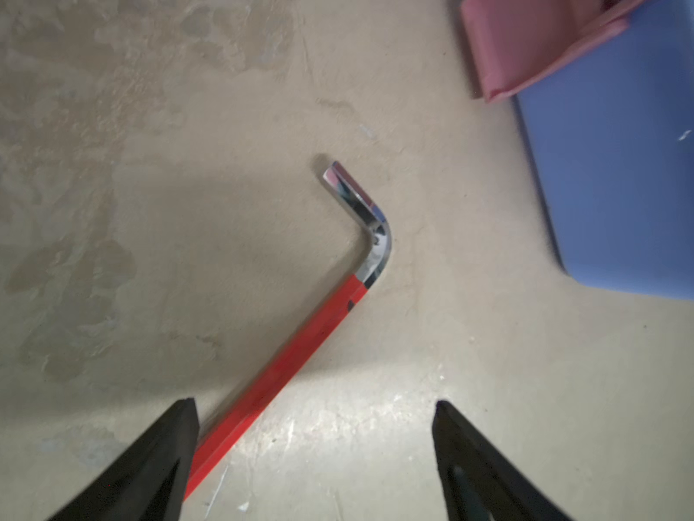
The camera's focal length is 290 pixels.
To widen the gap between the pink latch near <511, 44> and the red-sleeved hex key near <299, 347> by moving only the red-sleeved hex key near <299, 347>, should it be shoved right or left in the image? left
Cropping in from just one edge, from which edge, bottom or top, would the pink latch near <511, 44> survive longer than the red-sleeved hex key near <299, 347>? bottom
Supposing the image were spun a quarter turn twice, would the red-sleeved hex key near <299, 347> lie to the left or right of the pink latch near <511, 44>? right
